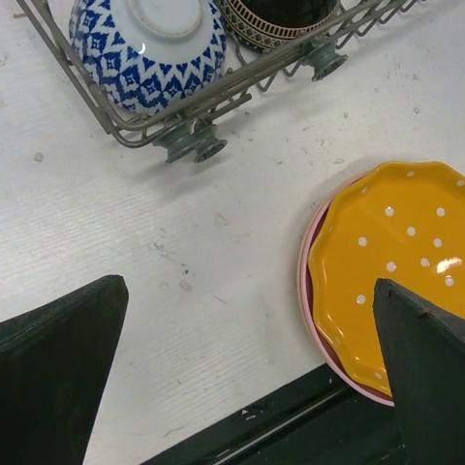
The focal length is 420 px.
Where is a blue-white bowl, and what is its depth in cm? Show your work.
Position in the image: (146, 43)
Opposite edges: (78, 57), (224, 57)
Span in pixels = 224 - 78 = 146 px
Real span ≈ 10.2 cm
Depth = focal length * real span / span in pixels = 420 * 10.2 / 146 = 29.3 cm
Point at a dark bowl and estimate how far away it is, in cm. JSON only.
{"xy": [266, 23], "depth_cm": 32.7}
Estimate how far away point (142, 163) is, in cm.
32.9
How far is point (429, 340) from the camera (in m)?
0.098
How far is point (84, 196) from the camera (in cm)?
31.5
